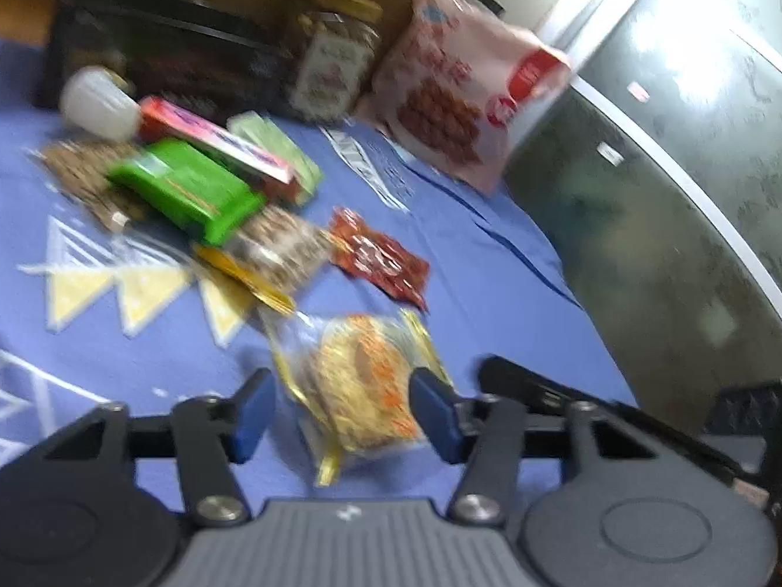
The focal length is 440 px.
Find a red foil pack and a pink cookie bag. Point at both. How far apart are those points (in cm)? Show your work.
Red foil pack: pixel (379, 258), depth ≈ 31.4 cm
Pink cookie bag: pixel (466, 86), depth ≈ 48.2 cm
Gap across the image ≈ 25.1 cm
Depth gap = 48.2 - 31.4 = 16.8 cm
Total distance = √(gap across the image² + depth gap²) = √(25.1² + 16.8²) = 30.2 cm
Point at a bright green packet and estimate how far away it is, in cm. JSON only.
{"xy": [186, 188], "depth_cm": 22.2}
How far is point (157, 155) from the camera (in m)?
0.229
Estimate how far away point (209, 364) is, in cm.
18.8
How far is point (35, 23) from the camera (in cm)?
29.6
